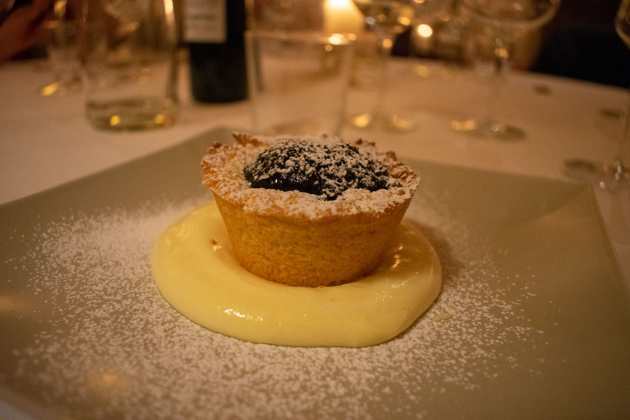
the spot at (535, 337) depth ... 24.3 cm
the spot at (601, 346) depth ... 23.2 cm
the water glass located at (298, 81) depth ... 45.7 cm
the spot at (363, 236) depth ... 26.5 cm
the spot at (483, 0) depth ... 43.7 cm
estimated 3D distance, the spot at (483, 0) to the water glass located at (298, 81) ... 14.7 cm
